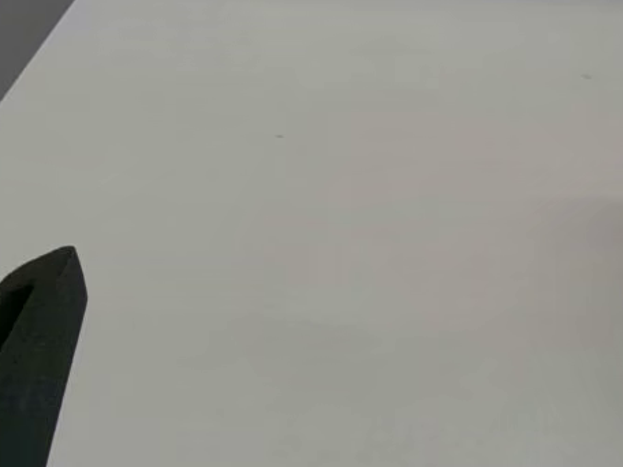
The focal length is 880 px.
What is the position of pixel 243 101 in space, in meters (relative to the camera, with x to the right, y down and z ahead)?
(-0.041, -0.081, 0.559)

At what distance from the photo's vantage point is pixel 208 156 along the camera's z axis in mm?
511

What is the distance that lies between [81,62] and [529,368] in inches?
14.37

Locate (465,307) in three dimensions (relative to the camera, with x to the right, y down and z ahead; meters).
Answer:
(0.073, 0.035, 0.412)

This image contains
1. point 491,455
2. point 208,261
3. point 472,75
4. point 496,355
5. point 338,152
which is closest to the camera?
point 491,455

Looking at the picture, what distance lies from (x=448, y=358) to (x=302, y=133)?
19.6 centimetres

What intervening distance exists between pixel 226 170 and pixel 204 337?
13.2 centimetres

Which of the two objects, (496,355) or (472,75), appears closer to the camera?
(496,355)

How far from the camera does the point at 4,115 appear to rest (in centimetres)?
54.1

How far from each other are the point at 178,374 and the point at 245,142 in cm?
18.4

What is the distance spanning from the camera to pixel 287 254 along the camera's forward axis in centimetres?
44.2

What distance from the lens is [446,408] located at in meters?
0.362

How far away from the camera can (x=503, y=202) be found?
479 mm

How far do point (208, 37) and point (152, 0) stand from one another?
0.074 m

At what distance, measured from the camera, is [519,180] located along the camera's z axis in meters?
0.496

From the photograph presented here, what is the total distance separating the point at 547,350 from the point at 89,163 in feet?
0.891

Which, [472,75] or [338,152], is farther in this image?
[472,75]

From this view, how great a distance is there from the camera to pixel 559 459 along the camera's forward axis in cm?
34.2

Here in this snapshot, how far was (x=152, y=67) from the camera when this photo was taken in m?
0.592

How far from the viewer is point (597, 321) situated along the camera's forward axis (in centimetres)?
40.5

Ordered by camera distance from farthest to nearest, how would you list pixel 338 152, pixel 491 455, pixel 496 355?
pixel 338 152 → pixel 496 355 → pixel 491 455

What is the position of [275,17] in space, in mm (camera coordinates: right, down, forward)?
(-25, -154, 651)

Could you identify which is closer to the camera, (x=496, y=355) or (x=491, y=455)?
(x=491, y=455)
